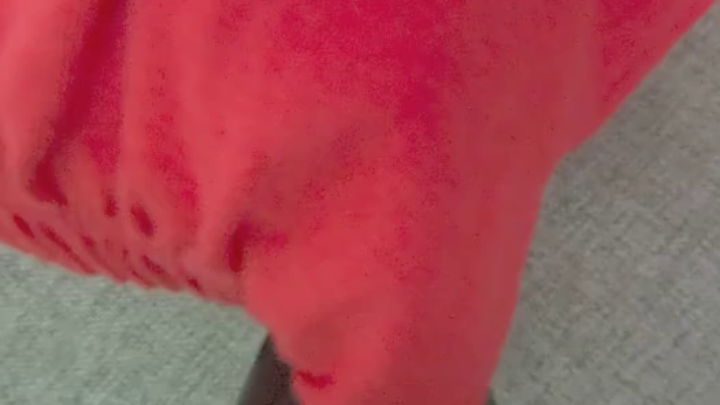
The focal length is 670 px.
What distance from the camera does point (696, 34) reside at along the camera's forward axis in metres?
0.103

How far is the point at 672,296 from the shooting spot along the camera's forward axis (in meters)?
0.103

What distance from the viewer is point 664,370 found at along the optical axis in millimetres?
104

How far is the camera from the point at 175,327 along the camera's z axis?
0.115m

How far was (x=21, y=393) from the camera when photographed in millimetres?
119

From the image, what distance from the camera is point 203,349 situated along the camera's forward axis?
114 mm

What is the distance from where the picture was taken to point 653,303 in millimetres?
104

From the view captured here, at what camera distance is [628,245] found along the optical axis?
0.342 ft

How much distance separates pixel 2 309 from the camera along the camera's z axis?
12.0 cm
